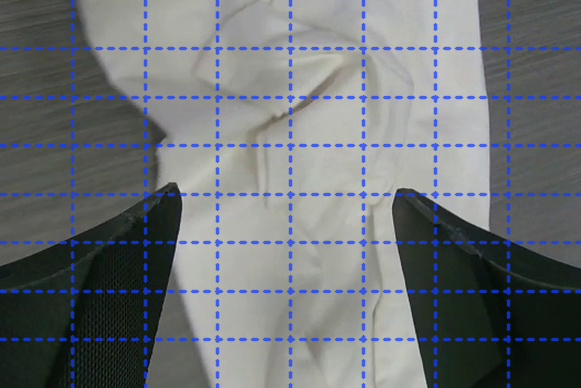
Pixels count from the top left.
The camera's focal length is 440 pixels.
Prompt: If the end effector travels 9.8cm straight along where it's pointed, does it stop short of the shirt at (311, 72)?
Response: yes

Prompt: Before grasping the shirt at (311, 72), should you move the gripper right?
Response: yes

